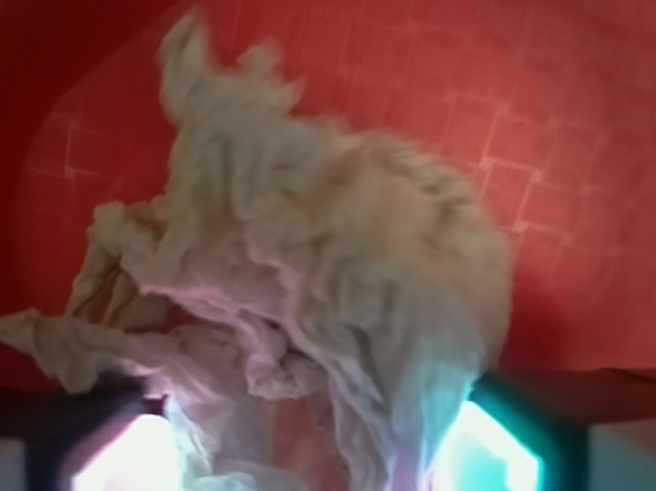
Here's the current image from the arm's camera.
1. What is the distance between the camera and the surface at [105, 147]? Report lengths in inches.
It's roughly 2.7 in from the lens.
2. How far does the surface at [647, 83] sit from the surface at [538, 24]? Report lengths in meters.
Around 0.022 m, point to point.
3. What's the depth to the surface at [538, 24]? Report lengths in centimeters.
Roughly 6.7 cm from the viewpoint.
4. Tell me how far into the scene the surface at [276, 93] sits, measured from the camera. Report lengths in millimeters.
Depth: 62 mm.
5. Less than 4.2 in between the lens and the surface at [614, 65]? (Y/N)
Y.
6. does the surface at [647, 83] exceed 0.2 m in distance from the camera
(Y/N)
N.
